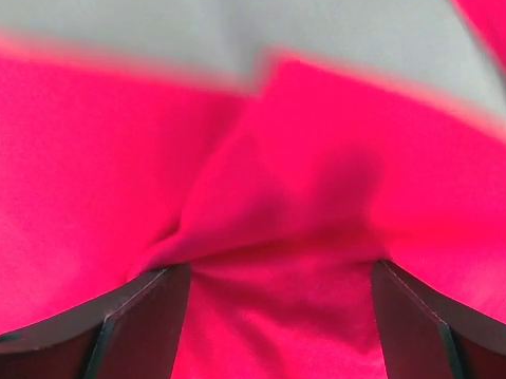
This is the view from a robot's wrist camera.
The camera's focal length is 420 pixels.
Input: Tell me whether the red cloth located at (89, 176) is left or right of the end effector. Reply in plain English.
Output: I'm going with left.
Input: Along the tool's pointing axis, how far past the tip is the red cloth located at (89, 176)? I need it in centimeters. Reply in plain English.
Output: 1.8 cm ahead.
